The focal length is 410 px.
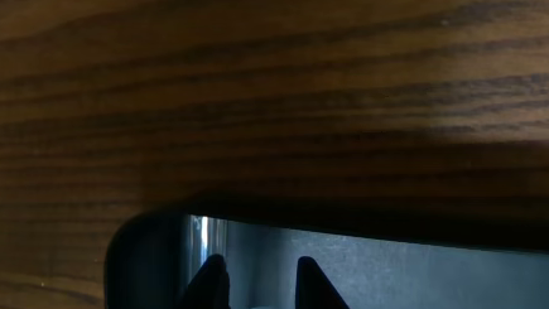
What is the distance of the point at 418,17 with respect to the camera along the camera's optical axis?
5.51 inches

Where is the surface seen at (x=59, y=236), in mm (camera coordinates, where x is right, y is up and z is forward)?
(-92, -35, 174)

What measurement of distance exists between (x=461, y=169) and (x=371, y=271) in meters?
0.049

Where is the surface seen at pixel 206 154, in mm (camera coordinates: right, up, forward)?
(-27, 0, 159)

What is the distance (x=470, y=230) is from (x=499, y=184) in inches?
0.75

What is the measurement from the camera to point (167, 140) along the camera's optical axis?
0.160 m

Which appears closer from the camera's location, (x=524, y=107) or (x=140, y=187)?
(x=524, y=107)

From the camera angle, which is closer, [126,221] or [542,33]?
[542,33]

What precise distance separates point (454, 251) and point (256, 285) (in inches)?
2.87

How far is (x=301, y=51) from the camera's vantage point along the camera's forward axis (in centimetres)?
14.6

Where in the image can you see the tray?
[125, 279]

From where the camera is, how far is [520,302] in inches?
5.93

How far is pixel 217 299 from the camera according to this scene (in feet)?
0.264

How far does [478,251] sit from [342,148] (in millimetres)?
60

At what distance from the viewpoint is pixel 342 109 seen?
0.488ft

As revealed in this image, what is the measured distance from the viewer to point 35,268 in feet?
0.588

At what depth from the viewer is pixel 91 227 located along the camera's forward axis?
0.172m
